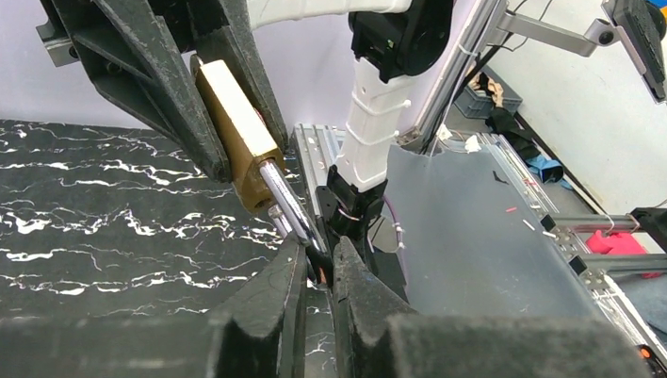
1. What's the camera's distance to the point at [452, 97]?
Close to 0.864 metres.
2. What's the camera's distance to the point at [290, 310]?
Close to 0.082 metres.
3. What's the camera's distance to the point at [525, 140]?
Close to 2.544 metres.
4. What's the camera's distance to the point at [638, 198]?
Close to 2.193 metres.
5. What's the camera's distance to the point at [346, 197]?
Close to 0.603 metres.
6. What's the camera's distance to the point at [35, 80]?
Close to 0.680 metres.
